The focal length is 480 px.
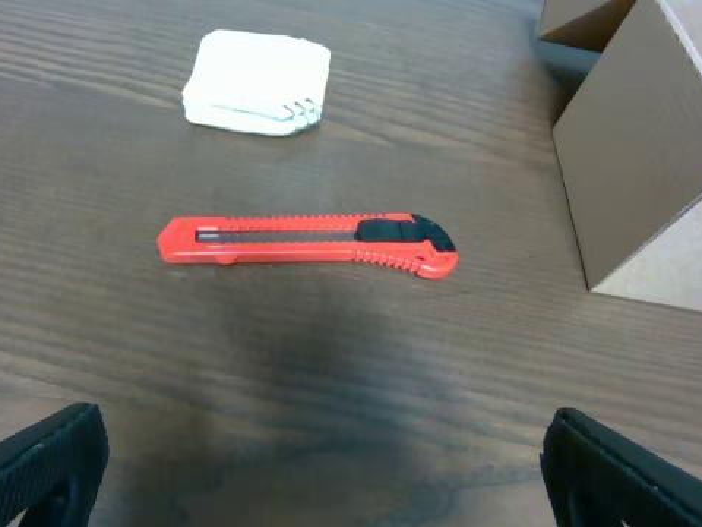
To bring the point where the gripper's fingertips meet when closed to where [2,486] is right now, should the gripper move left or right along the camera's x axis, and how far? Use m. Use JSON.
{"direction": "left", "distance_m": 0.044}

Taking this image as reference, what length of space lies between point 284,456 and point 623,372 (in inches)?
6.63

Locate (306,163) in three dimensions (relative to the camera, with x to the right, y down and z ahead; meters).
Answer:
(-0.026, -0.058, 0.276)

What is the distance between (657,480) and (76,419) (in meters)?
0.096

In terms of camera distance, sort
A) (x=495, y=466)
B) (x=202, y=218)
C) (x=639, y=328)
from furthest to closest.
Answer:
(x=639, y=328) → (x=202, y=218) → (x=495, y=466)

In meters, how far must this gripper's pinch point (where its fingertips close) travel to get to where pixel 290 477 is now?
0.100

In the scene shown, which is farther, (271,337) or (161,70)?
(161,70)

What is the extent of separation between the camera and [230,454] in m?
0.181

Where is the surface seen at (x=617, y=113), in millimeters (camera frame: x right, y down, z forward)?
(136, -77, 249)

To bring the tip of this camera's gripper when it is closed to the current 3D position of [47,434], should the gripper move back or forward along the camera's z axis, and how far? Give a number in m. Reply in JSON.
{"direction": "back", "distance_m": 0.018}

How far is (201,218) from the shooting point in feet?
0.754

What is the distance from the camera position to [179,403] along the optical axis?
18.8 cm

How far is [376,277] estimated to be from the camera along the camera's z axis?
24.1 cm

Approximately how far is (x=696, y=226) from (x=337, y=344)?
163 mm

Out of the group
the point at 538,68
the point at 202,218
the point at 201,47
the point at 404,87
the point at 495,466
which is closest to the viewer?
the point at 495,466

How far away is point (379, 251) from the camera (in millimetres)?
237

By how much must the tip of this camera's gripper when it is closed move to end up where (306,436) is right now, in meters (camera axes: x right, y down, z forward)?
(-0.012, 0.036, 0.096)

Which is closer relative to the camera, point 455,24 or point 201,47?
point 201,47

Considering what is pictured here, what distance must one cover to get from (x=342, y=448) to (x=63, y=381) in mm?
116

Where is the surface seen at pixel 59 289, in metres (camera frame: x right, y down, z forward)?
(-0.131, 0.011, 0.204)

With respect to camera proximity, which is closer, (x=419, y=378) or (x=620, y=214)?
(x=419, y=378)

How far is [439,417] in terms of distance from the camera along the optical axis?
0.206 m

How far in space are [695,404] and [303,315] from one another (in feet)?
0.632

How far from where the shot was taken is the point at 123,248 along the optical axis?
0.222 metres

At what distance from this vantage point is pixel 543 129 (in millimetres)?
337

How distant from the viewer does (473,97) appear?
0.344m

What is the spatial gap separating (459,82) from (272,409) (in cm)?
27.2
